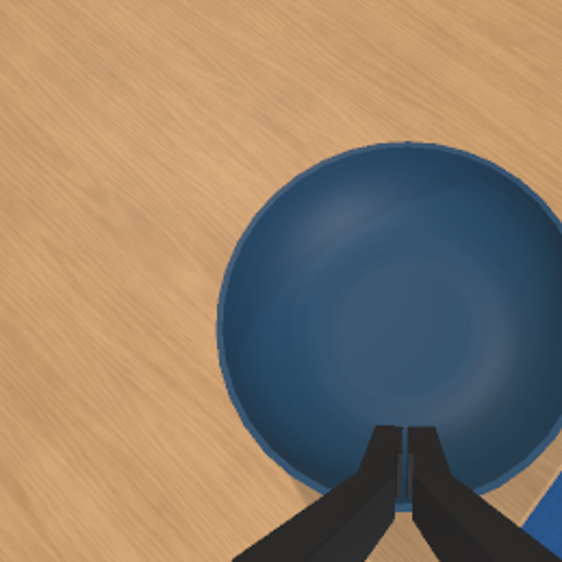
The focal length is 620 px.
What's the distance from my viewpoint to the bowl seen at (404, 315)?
30.8cm

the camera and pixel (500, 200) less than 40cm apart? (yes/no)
Yes

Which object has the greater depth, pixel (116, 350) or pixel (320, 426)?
Pixel (116, 350)

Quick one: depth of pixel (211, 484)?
31.1cm

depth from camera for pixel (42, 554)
32.0cm

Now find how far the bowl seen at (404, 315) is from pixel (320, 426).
6.8cm

